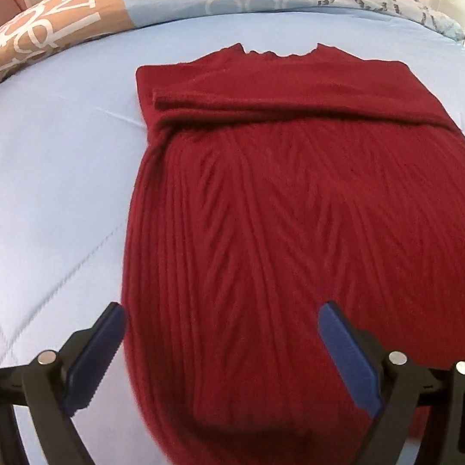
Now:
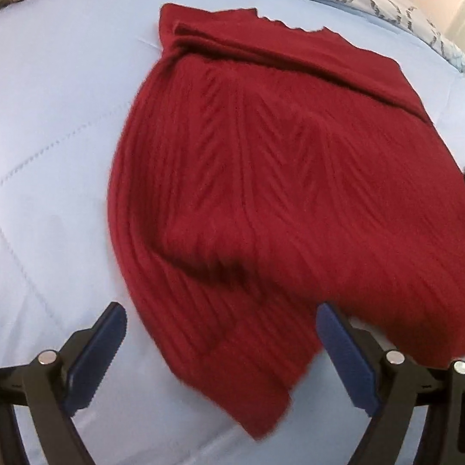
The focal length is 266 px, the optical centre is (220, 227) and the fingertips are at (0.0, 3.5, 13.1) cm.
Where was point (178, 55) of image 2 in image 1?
[166, 139]
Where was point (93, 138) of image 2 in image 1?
[95, 279]
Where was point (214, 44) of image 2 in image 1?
[202, 114]
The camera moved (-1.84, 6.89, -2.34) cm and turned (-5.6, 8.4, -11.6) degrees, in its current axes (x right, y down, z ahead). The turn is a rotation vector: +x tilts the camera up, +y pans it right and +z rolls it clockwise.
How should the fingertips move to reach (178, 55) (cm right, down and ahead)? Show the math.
In image 1: (166, 139)
Lens distortion: too large to triangulate
Estimated depth ≈ 23.6 cm
Right of the camera ≈ -4.4 cm
Down from the camera ≈ -18.3 cm
From the fingertips = (right, down, depth) − fingertips = (-4.4, -18.3, 23.6) − (0.0, 3.5, 13.1) = (-4.4, -21.8, 10.5) cm
If I closed now, would that point be between the fingertips? no
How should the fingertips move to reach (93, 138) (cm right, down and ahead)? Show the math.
In image 1: (95, 279)
Lens distortion: too large to triangulate
Estimated depth ≈ 18.7 cm
Right of the camera ≈ -10.2 cm
Down from the camera ≈ -7.2 cm
From the fingertips = (right, down, depth) − fingertips = (-10.2, -7.2, 18.7) − (0.0, 3.5, 13.1) = (-10.2, -10.7, 5.6) cm
If I closed now, would that point be between the fingertips? no
